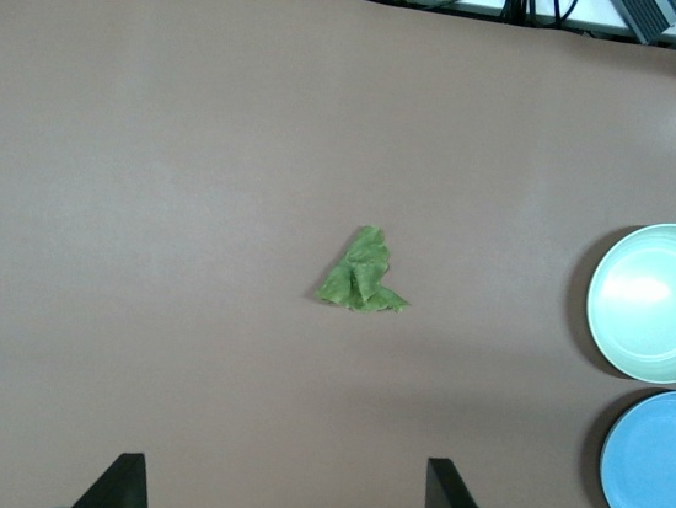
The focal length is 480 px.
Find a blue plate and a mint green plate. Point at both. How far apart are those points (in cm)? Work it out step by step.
Blue plate: at (653, 461), depth ~ 60.7 cm
Mint green plate: at (648, 288), depth ~ 59.4 cm
Gap in the image plane ~ 22.3 cm
Depth gap = 60.7 - 59.4 = 1.3 cm
Distance = sqrt(gap in the image plane**2 + depth gap**2) = sqrt(22.3**2 + 1.3**2) = 22.3 cm
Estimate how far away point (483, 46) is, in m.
0.59
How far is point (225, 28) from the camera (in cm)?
57.8
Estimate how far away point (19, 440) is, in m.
0.59
